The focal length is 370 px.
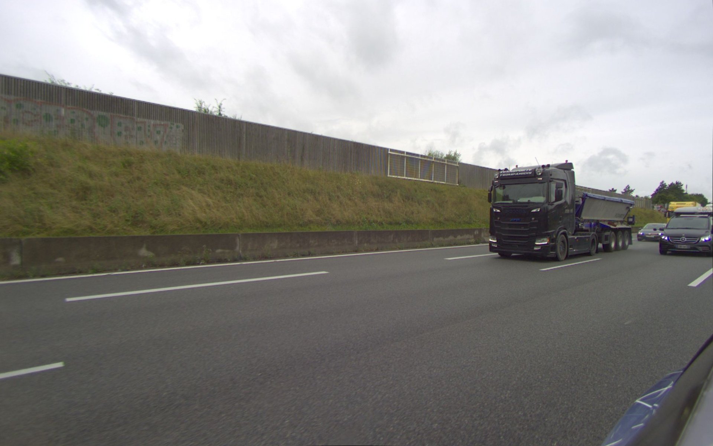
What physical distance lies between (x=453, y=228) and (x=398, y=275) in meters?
14.2

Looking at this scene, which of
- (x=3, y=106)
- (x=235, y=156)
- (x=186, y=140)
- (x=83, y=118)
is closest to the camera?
(x=3, y=106)

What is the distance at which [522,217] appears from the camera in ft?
47.2

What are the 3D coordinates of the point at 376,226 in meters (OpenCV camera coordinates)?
(1.52, 0.47, 22.50)

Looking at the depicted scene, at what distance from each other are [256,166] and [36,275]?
13.3 metres

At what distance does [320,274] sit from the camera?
1007 centimetres

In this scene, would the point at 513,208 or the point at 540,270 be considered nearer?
the point at 540,270

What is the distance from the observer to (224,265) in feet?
38.4

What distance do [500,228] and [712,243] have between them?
9827mm

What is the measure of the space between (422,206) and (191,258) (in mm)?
18715

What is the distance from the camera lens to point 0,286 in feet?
26.9

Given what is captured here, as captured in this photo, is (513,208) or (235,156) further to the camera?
(235,156)

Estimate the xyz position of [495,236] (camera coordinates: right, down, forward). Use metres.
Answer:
(6.00, 0.71, 15.44)

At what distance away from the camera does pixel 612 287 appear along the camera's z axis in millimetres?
8265

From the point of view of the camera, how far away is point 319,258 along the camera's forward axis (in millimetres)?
13973

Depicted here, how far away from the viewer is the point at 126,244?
11.0m

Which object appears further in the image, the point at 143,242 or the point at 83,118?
the point at 83,118

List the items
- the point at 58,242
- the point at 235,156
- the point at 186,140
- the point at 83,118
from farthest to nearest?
the point at 235,156 → the point at 186,140 → the point at 83,118 → the point at 58,242

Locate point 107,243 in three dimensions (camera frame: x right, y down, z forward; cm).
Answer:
(-709, 69, 1073)

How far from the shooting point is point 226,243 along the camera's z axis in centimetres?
1323

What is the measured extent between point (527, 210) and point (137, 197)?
1565 cm

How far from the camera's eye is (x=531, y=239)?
1415cm

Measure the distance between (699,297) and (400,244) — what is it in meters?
13.0
